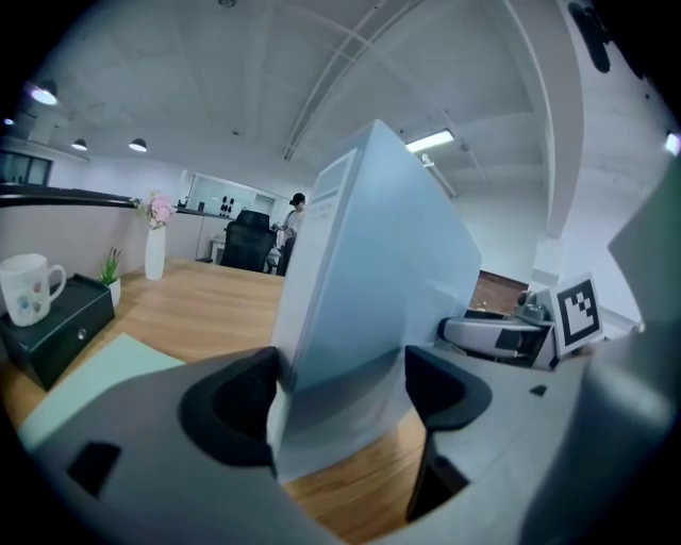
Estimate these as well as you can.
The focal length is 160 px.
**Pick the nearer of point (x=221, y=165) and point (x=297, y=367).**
Point (x=297, y=367).

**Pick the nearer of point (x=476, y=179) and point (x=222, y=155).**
Point (x=476, y=179).

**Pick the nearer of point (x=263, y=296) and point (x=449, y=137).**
Point (x=263, y=296).

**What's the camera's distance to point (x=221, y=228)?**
Approximately 5.7 ft.

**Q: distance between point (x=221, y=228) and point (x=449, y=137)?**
Approximately 10.3 ft.

